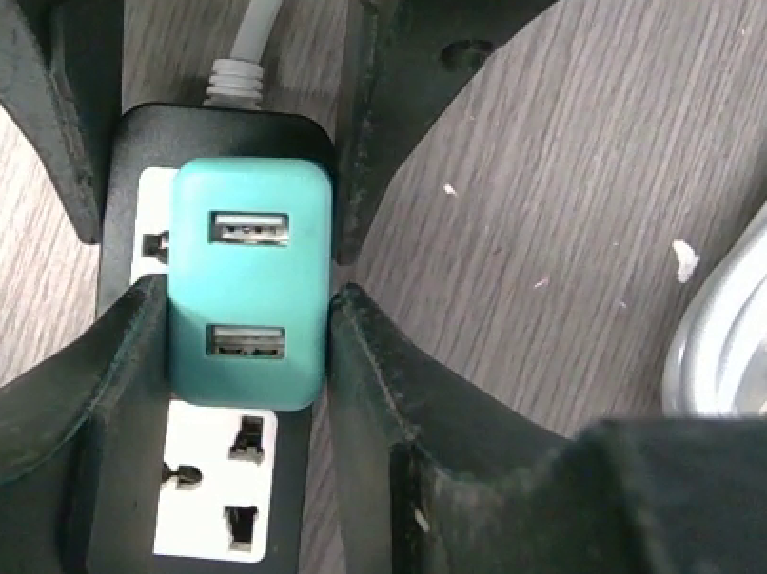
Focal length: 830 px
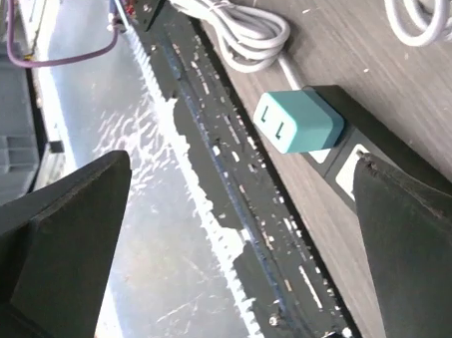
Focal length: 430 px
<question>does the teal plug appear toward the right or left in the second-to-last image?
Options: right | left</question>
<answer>left</answer>
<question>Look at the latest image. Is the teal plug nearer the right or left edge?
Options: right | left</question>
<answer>right</answer>
